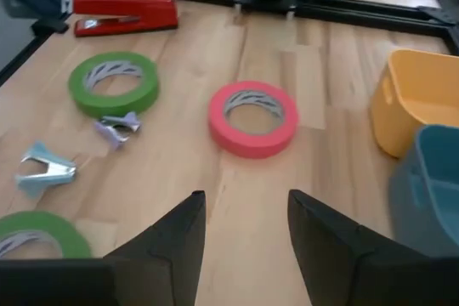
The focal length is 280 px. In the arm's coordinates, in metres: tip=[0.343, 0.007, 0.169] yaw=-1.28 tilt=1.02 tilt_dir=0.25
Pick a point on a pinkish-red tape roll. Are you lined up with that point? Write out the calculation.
Pinkish-red tape roll: at (252, 117)
Where the gripper would land, going straight down: (221, 296)
Offset right in the picture ≈ 0.044 m
Offset up in the picture ≈ 0.229 m
Picture right, in the arm's axes = (cos(yaw), sin(yaw)) = (cos(-1.28), sin(-1.28)) = (0.287, -0.958)
Picture up, in the arm's axes = (-sin(yaw), cos(yaw)) = (0.958, 0.287)
Move = offset right × picture right + offset up × picture up = 0.044 × (0.287, -0.958) + 0.229 × (0.958, 0.287) = (0.232, 0.024) m
Target = tip + move = (0.343, 0.007) + (0.232, 0.024) = (0.575, 0.031) m
Length of the move = √(0.232² + 0.024²) = 0.233 m
Lined up (within 0.02 m)? 0.233 ≥ 0.02, so no
